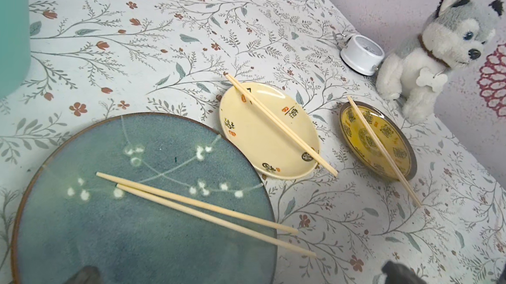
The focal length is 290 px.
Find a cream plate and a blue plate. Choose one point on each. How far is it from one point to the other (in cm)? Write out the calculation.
Cream plate: pixel (272, 152), depth ≈ 37.0 cm
Blue plate: pixel (186, 273), depth ≈ 23.9 cm
Offset in the image plane ≈ 11.1 cm
Depth offset = 37.0 - 23.9 = 13.1 cm
Distance = sqrt(offset in the image plane^2 + depth offset^2) = sqrt(11.1^2 + 13.1^2) = 17.2 cm
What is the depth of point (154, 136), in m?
0.295
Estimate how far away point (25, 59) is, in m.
0.273
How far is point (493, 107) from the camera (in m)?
0.629
